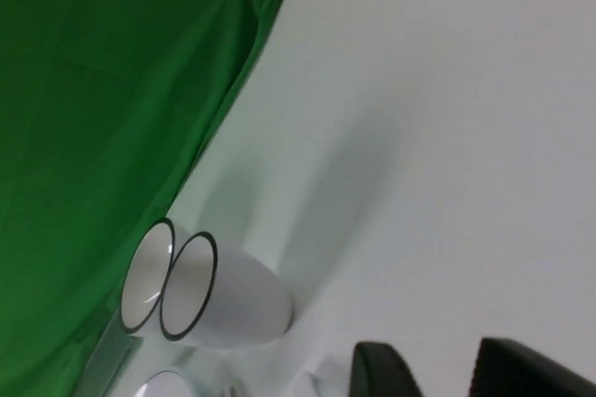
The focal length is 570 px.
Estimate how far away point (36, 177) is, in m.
0.644
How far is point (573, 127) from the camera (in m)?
0.260
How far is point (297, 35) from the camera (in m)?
0.563
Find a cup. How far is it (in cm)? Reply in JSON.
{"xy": [226, 299], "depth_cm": 35.9}
